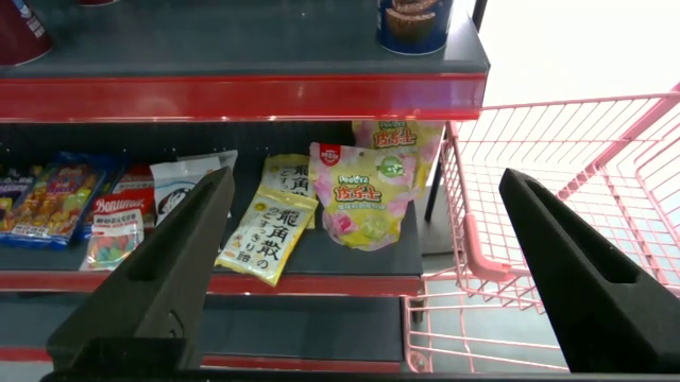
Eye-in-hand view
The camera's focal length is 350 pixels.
Input: Give me the longest visible dimension of the yellow packet @ (260,244). Reply in plain English.
Output: Estimated 18.2 centimetres.
Input: I want the one farther from the camera, the yellow bag @ (411,137) or the maroon canister @ (24,38). Reply in plain English.
Output: Farther: the yellow bag
Input: What's the spatial distance between the yellow packet @ (260,244) and the maroon canister @ (24,38)? Reply in plain English.
Output: Looks like 43.0 centimetres.
